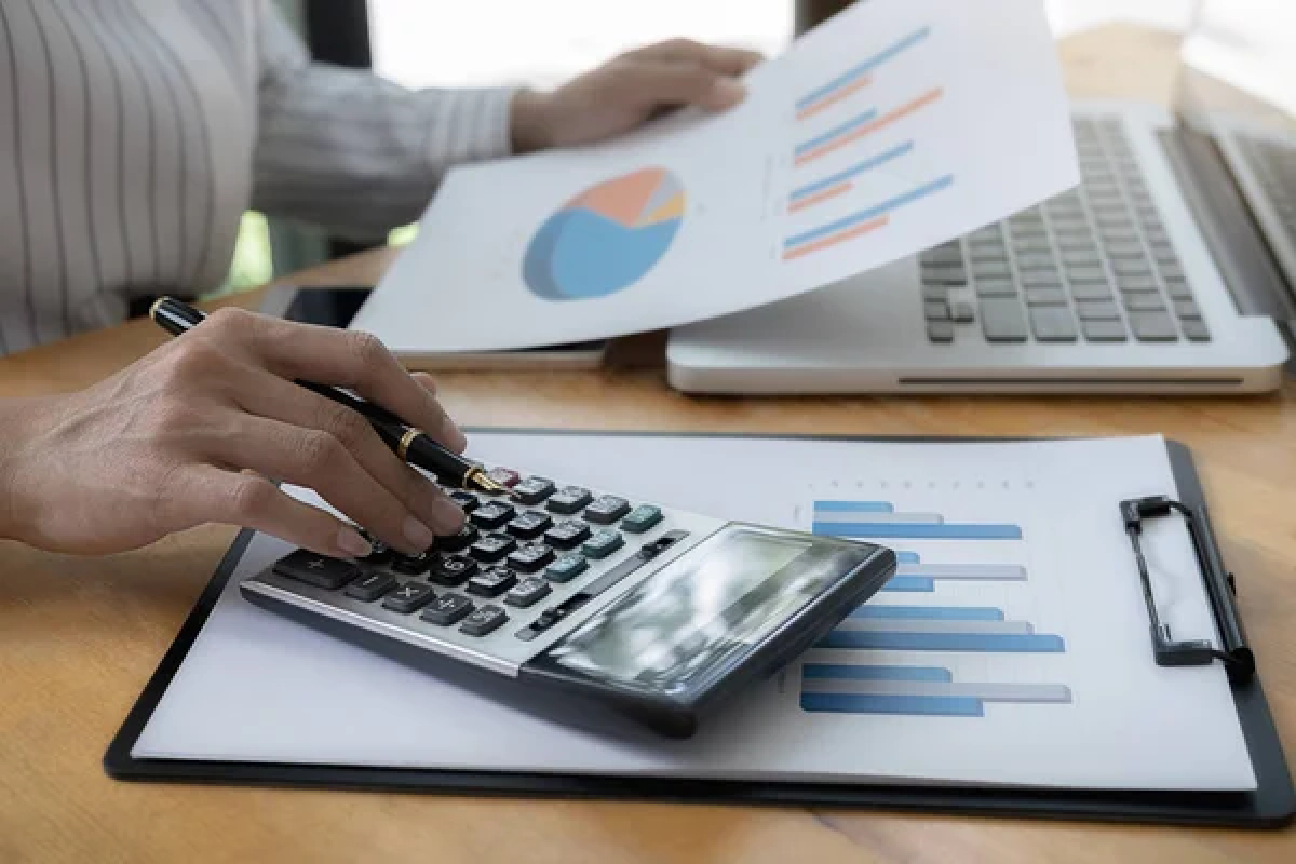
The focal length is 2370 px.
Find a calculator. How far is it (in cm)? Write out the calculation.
Pixel: (590, 599)
Opposite edges: (240, 586), (862, 599)
Span in the image = √((862 − 240)² + (599 − 586)²) = 622 px
Real span ≈ 16.3 cm
Distance = focal length × real span ÷ span in the image = 2370 × 16.3 ÷ 622 = 62.1 cm
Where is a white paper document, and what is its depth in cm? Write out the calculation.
Pixel: (843, 711)
Opposite edges: (160, 703), (1206, 608)
Span in the image = √((1206 − 160)² + (703 − 608)²) = 1050 px
Real span ≈ 27.4 cm
Distance = focal length × real span ÷ span in the image = 2370 × 27.4 ÷ 1050 = 61.8 cm
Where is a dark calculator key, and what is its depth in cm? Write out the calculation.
Pixel: (316, 569)
Opposite edges: (275, 564), (357, 575)
Span in the image = √((357 − 275)² + (575 − 564)²) = 83 px
Real span ≈ 2.3 cm
Distance = focal length × real span ÷ span in the image = 2370 × 2.3 ÷ 83 = 65.7 cm
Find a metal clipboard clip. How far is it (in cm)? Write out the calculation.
Pixel: (1212, 592)
Opposite edges: (1152, 497), (1232, 681)
Span in the image = √((1232 − 1152)² + (681 − 497)²) = 201 px
Real span ≈ 5.3 cm
Distance = focal length × real span ÷ span in the image = 2370 × 5.3 ÷ 201 = 62.5 cm
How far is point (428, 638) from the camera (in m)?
0.612
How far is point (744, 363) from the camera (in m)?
0.796
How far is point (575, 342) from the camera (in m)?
0.827
